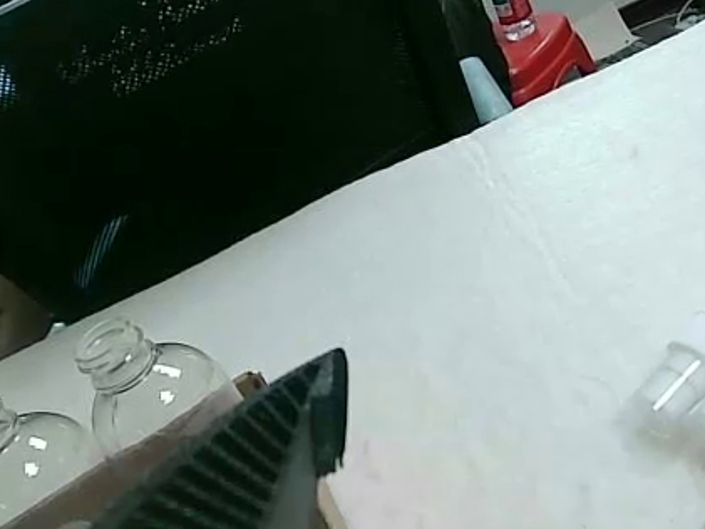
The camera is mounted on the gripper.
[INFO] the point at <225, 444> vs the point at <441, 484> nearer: The point at <225, 444>.
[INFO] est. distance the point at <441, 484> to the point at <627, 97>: 10.7 in.
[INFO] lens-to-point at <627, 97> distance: 17.3 in.
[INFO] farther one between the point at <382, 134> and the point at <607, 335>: The point at <382, 134>.
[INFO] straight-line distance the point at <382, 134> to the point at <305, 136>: 2.9 in.
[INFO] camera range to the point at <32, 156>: 24.5 in.
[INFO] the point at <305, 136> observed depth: 26.7 in.
